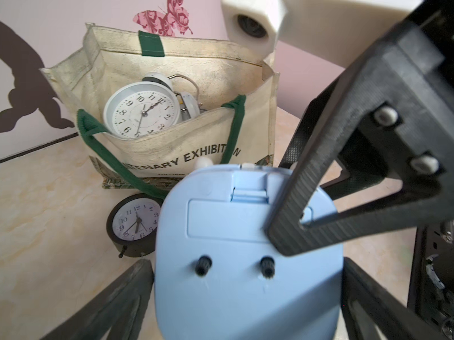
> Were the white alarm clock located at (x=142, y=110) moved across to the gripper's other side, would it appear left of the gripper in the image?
no
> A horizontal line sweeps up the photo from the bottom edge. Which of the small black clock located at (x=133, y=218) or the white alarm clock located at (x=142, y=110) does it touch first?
the small black clock
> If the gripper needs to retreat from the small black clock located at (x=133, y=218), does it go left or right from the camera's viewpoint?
right
